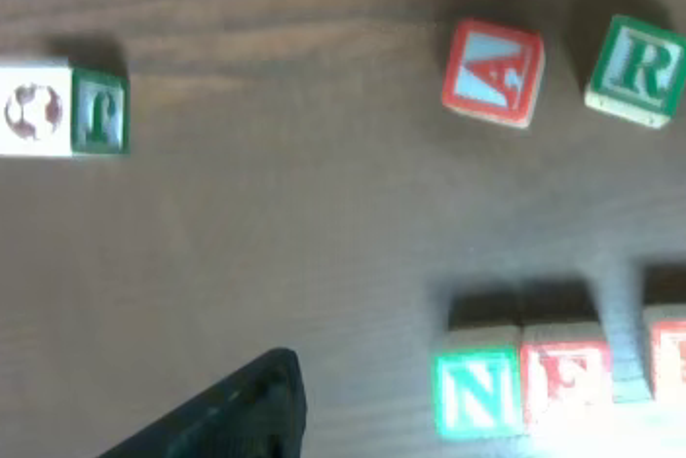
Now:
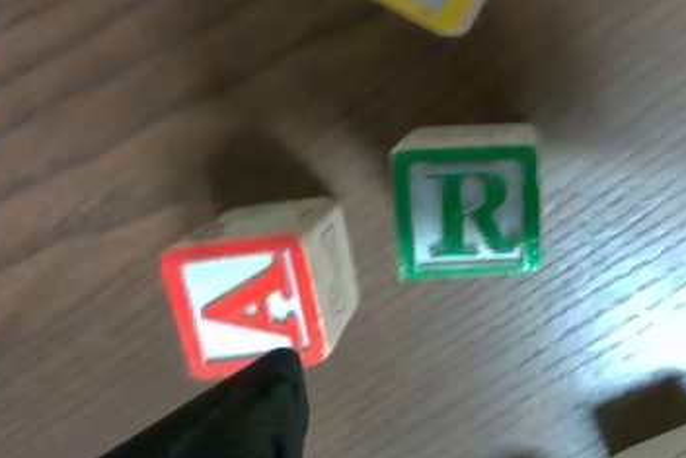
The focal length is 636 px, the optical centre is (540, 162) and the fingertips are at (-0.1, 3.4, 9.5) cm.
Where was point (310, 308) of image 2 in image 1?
[528, 88]
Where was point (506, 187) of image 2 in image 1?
[670, 61]
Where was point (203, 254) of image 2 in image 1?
[484, 30]
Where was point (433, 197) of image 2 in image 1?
[626, 50]
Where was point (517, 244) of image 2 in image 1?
[662, 97]
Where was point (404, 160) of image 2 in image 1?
[618, 23]
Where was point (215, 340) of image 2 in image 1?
[465, 82]
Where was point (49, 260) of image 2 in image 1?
[355, 26]
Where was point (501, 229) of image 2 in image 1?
[658, 83]
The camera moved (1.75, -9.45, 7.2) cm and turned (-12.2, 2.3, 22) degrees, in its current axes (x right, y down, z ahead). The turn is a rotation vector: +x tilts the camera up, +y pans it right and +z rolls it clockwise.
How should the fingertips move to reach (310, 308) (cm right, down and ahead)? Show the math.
In image 1: (528, 88)
Lens distortion: small
With the camera's turn undone = (528, 88) rotated by (12.2, -2.3, -22) degrees = (447, -36)
Shift in y = -36 - 308 = -344 px
Pixels from centre = -36 - 162 = -198 px
Depth = (focal length * move down - pixels from centre * move ahead) / shift = (636 * (-9.45) - (-198) * 7.2) / (-344) = (-6010.2 - (-1425.6)) / (-344) = -4584.6 / (-344) = 13.3 cm
Right of the camera = (x - centre x) * depth / focal length = (310 - 540) * 13.3 / 636 = -4.8 cm
Down from the camera = (y - centre y) * depth / focal length = (308 - 162) * 13.3 / 636 = 3.1 cm
From the fingertips = (right, down, depth) - fingertips = (-4.8, 3.1, 13.3) - (-0.1, 3.4, 9.5) = (-4.7, -0.3, 3.8) cm
Between the fingers? no
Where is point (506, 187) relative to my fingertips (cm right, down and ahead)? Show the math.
In image 1: (670, 61)
Lens distortion: small
With the camera's turn undone = (670, 61) rotated by (12.2, -2.3, -22) degrees = (575, -121)
Shift in y = -121 - 187 = -308 px
Pixels from centre = -121 - 162 = -283 px
Depth = (focal length * move down - pixels from centre * move ahead) / shift = (636 * (-9.45) - (-283) * 7.2) / (-308) = (-6010.2 - (-2037.6)) / (-308) = -3972.6 / (-308) = 12.9 cm
Right of the camera = (x - centre x) * depth / focal length = (506 - 540) * 12.9 / 636 = -0.7 cm
Down from the camera = (y - centre y) * depth / focal length = (187 - 162) * 12.9 / 636 = 0.5 cm
From the fingertips = (right, down, depth) - fingertips = (-0.7, 0.5, 12.9) - (-0.1, 3.4, 9.5) = (-0.6, -2.9, 3.4) cm
Between the fingers? no
